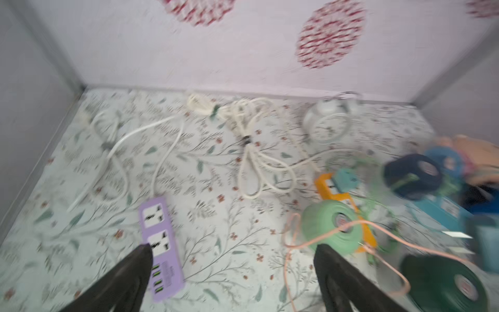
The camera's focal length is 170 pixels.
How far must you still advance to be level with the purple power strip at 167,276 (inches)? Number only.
4.2
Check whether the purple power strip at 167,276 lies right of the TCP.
nope
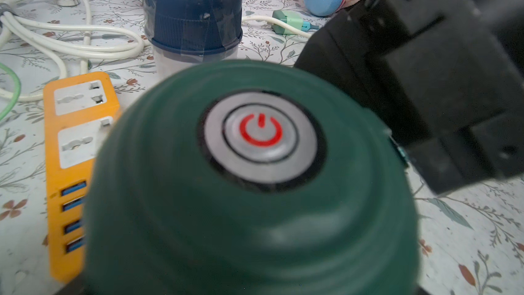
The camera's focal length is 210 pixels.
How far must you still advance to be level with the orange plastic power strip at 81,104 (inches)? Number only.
3.4
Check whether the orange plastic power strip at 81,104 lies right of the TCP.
nope
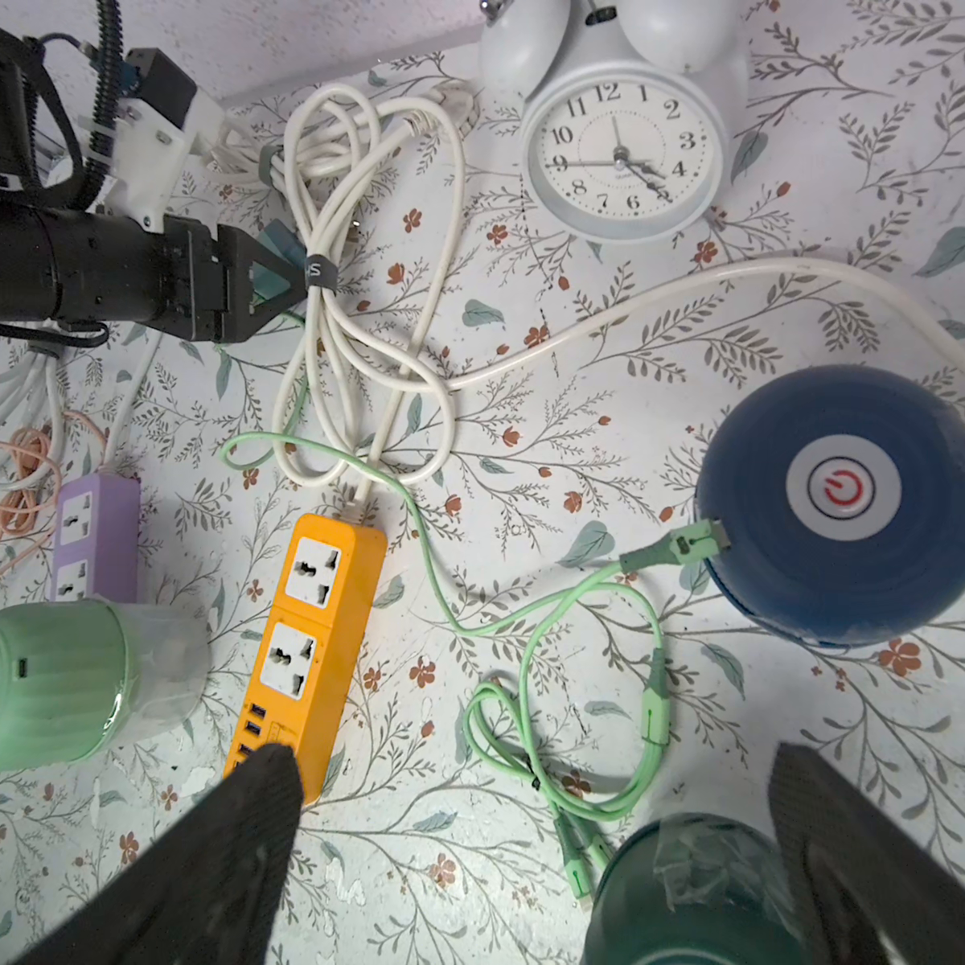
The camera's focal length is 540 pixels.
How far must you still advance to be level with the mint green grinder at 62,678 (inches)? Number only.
6.0
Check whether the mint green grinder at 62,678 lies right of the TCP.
nope
